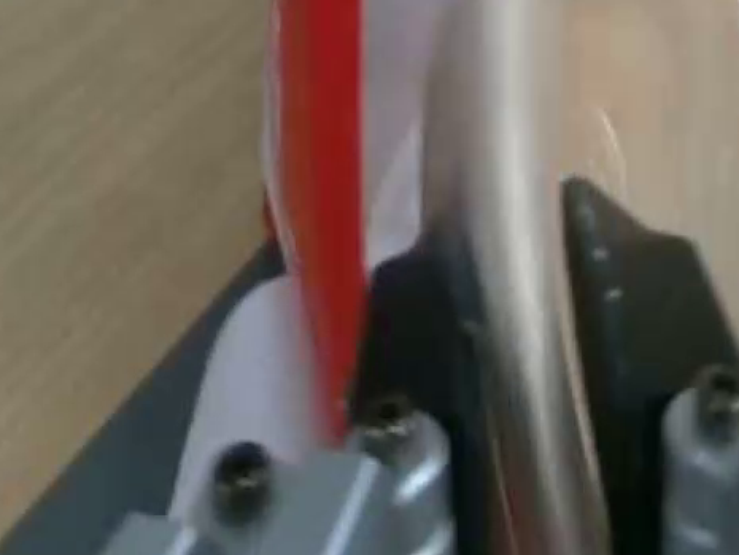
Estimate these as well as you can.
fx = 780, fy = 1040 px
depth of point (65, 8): 444 mm.
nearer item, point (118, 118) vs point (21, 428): Point (21, 428).
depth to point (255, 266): 361 mm.
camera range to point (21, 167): 391 mm.
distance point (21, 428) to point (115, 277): 61 mm.
